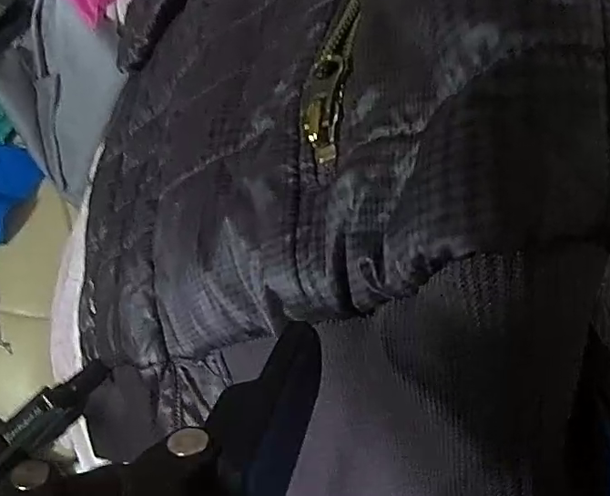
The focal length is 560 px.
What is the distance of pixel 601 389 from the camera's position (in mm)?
83

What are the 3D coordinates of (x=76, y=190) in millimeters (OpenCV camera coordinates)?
(-363, -80, 823)

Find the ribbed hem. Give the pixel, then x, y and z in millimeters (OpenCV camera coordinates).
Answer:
[448, 364], at (24, 20, 92)

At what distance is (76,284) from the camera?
689mm

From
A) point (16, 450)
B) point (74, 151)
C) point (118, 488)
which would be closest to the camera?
point (118, 488)

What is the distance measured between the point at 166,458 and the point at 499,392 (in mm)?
54

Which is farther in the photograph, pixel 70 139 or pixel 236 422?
pixel 70 139

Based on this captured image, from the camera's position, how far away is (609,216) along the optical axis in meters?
0.082

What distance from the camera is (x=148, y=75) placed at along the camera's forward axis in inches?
16.59

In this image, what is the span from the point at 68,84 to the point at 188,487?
2.842 feet

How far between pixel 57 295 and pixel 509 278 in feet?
2.771

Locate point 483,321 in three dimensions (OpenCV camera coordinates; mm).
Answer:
(28, 12, 86)

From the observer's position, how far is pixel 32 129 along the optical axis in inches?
33.15

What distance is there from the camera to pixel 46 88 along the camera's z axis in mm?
828

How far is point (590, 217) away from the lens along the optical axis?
8.2 cm

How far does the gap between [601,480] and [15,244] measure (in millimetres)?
907

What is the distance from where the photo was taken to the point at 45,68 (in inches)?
33.43

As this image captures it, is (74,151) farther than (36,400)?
Yes
